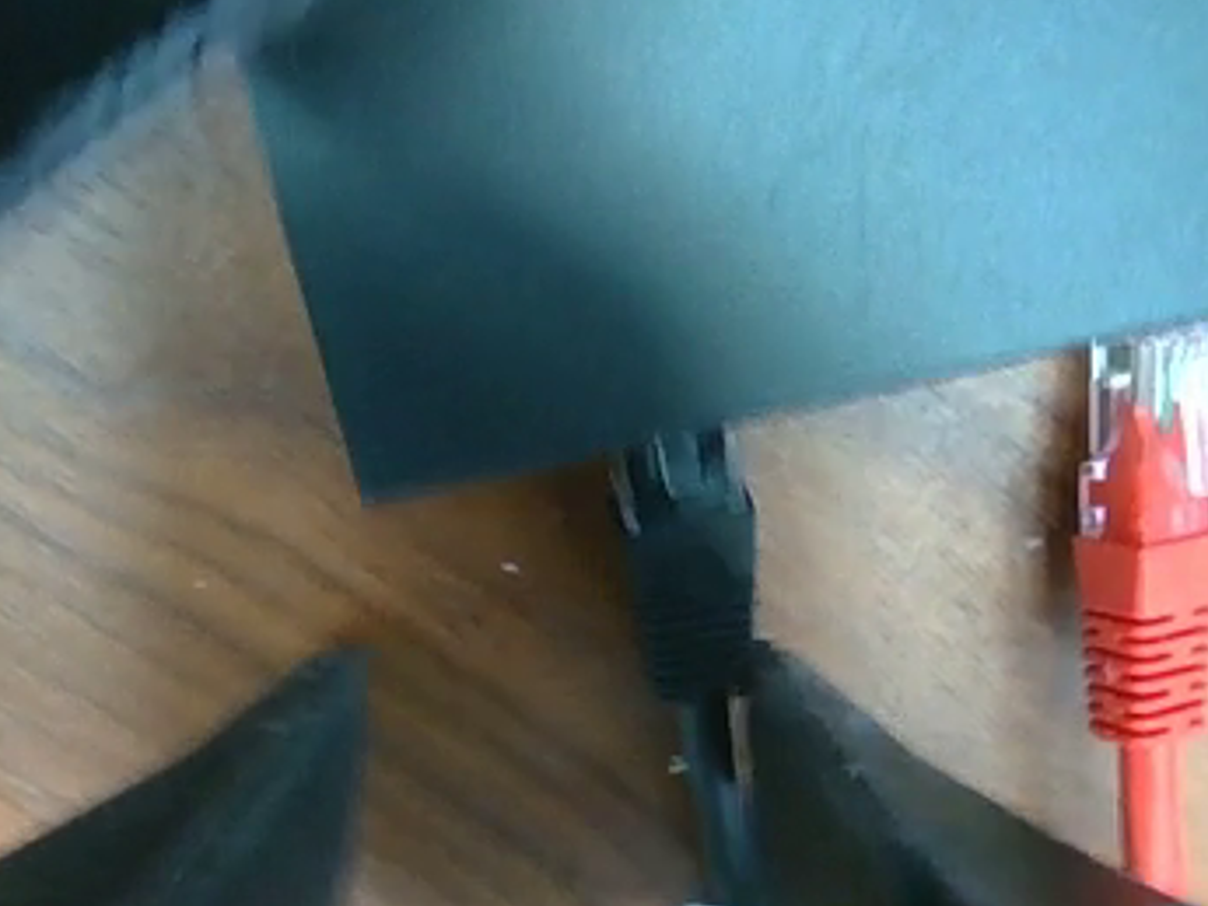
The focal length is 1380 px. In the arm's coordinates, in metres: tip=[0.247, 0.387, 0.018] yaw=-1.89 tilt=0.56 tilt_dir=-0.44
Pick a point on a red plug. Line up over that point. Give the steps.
Red plug: at (1153, 543)
Where the gripper would land: (542, 664)
Error right in the image ≈ 0.059 m
Error up in the image ≈ 0.018 m
Image right, in the arm's axes = (cos(yaw), sin(yaw)) = (cos(-1.89), sin(-1.89)) = (-0.314, -0.949)
Image up, in the arm's axes = (-sin(yaw), cos(yaw)) = (0.949, -0.314)
Move = error right * image right + error up * image up = 0.059 * (-0.314, -0.949) + 0.018 * (0.949, -0.314) = (-0.001, -0.062) m
Goal = tip + move = (0.247, 0.387) + (-0.001, -0.062) = (0.246, 0.325) m
Length of the move = sqrt((-0.001)^2 + (-0.062)^2) = 0.062 m
Lined up before the move (within 0.02 m)? 0.062 >= 0.02, so no
